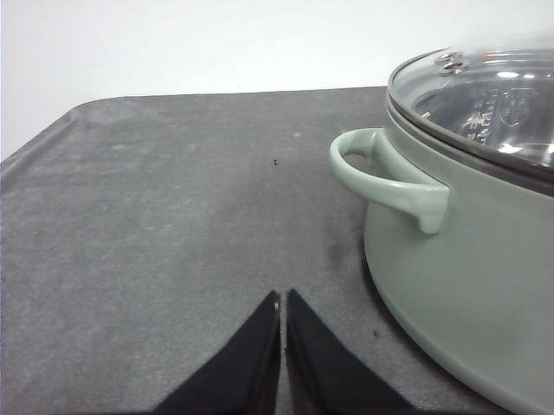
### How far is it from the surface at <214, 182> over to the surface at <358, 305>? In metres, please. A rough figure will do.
0.23 m

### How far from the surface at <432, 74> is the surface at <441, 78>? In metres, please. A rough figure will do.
0.01 m

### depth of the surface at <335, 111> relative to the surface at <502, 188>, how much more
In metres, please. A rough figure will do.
0.48 m

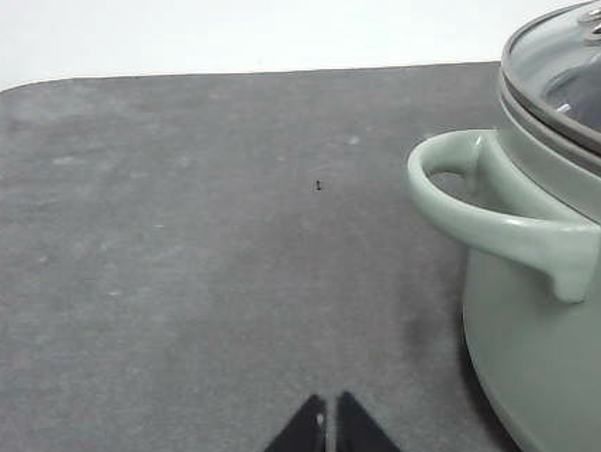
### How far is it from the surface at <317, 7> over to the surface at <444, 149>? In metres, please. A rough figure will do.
0.52 m

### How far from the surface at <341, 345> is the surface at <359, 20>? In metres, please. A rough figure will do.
0.48 m

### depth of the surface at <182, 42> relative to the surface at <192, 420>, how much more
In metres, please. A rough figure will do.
0.44 m

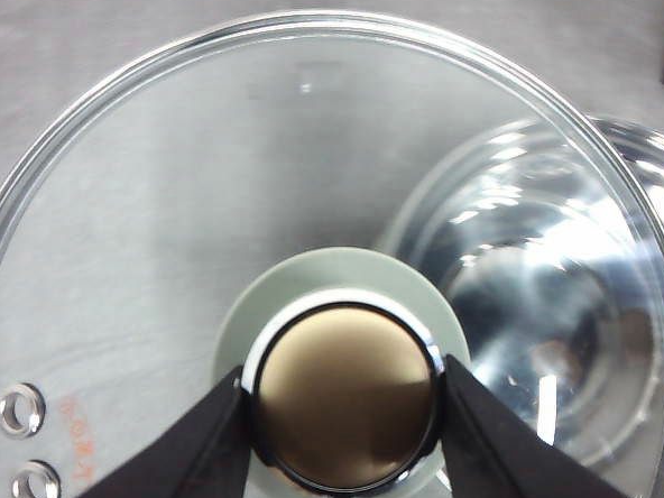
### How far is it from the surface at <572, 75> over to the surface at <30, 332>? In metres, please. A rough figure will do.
0.51 m

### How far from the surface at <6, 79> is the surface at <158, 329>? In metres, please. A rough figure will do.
0.26 m

